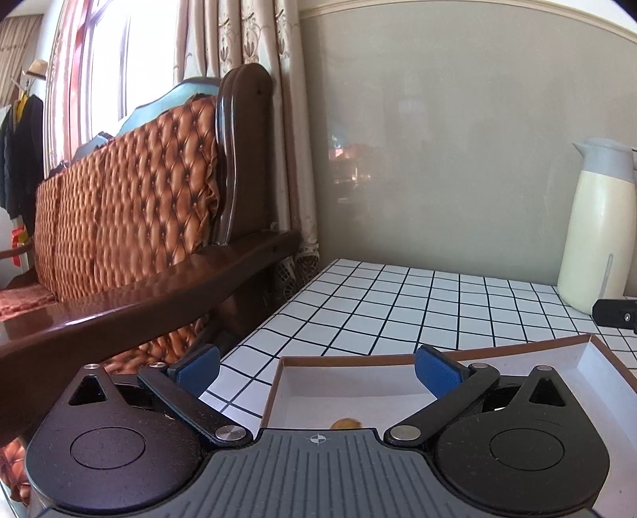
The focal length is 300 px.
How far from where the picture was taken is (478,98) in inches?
16.07

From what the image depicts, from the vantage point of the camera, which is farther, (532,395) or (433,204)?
(433,204)

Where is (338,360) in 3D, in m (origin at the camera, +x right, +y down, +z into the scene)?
(0.016, 0.069, 0.237)

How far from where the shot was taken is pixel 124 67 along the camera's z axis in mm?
861

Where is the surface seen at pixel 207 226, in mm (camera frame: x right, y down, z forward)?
(-188, -83, 479)

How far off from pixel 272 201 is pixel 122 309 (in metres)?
0.390

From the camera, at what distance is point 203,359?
0.375 ft

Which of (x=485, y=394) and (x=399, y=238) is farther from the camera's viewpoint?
(x=399, y=238)

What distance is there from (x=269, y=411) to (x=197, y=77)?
0.670 meters

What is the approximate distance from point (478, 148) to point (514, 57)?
210 mm

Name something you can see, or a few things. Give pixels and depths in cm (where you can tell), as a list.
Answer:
- small brownish-yellow fruit [345, 422]
- white cardboard tray [372, 395]: 24.5 cm
- dark wooden sofa [167, 223]: 50.3 cm

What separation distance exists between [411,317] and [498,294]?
0.557 feet

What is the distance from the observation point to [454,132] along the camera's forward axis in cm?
45.4

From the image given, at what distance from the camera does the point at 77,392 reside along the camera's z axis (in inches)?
2.51

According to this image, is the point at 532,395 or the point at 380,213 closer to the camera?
the point at 532,395

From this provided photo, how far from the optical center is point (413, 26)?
1.303 feet

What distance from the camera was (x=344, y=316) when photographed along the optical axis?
393mm

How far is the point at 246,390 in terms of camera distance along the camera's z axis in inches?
10.54
